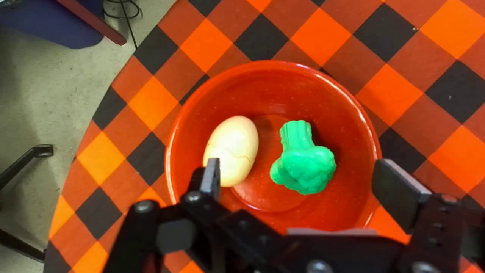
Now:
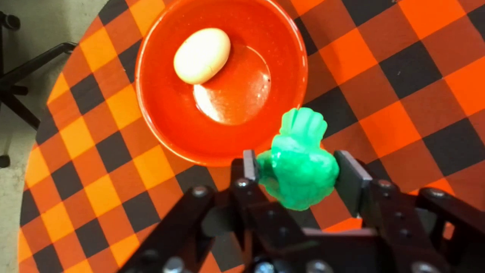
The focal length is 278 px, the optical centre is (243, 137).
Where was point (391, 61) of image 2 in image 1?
[436, 87]
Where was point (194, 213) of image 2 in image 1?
on the gripper
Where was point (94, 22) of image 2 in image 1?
[89, 128]
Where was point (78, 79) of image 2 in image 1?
[83, 198]
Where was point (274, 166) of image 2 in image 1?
moved
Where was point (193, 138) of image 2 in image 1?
hidden
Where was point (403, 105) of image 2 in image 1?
[468, 128]
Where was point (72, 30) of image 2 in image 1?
[39, 132]
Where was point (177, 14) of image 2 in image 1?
[199, 101]
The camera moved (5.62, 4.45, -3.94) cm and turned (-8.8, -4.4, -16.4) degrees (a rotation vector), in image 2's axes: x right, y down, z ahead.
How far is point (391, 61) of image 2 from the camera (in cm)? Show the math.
In image 1: (436, 87)
Lens distortion: small
Corrected for the turn = (436, 87) rotated by (8.8, 4.4, 16.4) degrees = (488, 103)
Disparity in x = 488 - 391 = 97 px
Pixels from centre = 488 - 243 = 245 px
Depth = (focal length * move right - pixels from centre * move ahead) / disparity = (278 * 5.62 - 245 * (-3.94)) / 97 = (1562.36 - (-965.3)) / 97 = 2527.66 / 97 = 26.1 cm
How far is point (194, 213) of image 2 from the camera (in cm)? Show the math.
In image 1: it moves with the camera, so can't triangulate
Depth by eye ~ 10.5 cm
